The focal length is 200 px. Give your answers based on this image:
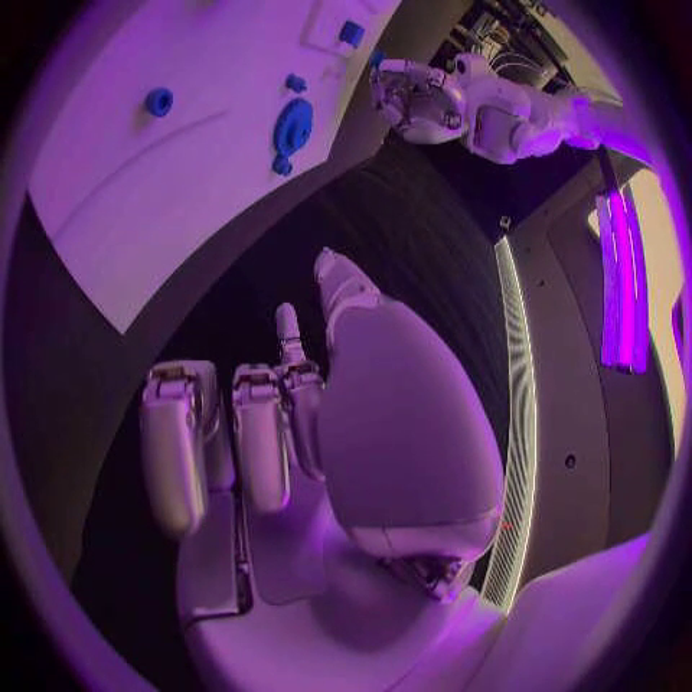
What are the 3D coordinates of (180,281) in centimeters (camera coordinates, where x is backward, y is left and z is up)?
(-18.0, 19.0, 6.1)

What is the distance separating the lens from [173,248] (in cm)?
13.8

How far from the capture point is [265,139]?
6.22 inches

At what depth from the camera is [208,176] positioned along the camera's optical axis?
0.127 metres

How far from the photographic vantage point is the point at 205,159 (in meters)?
0.112

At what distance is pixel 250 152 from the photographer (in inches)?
6.03

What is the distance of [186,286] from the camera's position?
19.6 cm

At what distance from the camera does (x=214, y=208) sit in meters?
0.161

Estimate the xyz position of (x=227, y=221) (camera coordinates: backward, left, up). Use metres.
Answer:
(-0.195, 0.139, 0.122)

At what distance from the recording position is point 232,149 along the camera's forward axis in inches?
5.17

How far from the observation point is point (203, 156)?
10.9cm
